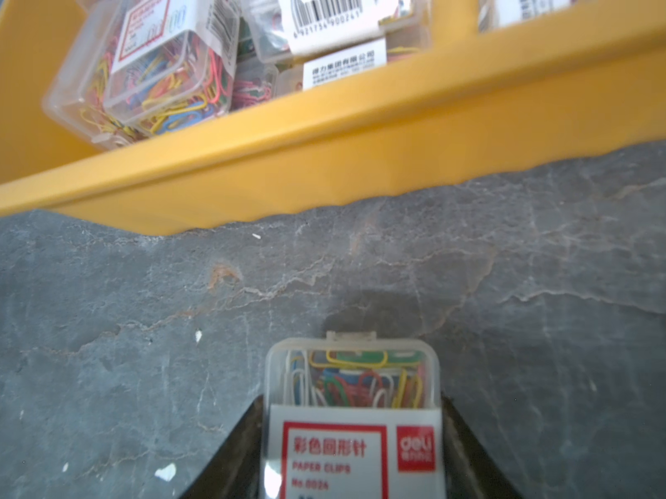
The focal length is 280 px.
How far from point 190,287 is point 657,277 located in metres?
0.190

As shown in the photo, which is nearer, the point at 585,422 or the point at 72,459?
the point at 585,422

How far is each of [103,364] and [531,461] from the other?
199 mm

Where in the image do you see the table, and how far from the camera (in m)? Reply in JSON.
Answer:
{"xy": [132, 346], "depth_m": 0.154}

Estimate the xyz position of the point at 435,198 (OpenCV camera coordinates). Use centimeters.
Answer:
(4.3, -2.0, 11.6)

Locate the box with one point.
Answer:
(349, 165)

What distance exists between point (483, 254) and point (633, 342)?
0.161ft

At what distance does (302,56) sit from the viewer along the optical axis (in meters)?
0.116

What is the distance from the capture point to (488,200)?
10.8cm

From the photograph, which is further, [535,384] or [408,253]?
[408,253]

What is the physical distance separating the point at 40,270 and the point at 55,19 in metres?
0.144

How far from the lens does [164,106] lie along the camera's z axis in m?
0.127

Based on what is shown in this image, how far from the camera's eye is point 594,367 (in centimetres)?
8.3

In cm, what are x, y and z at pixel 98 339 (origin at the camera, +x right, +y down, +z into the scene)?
(-13.0, 4.7, 16.5)

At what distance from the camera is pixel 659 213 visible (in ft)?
0.284

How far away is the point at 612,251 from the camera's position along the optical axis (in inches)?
3.49

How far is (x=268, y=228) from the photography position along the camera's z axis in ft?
0.468

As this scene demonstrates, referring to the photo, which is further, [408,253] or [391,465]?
[408,253]

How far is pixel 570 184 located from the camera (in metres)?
0.098
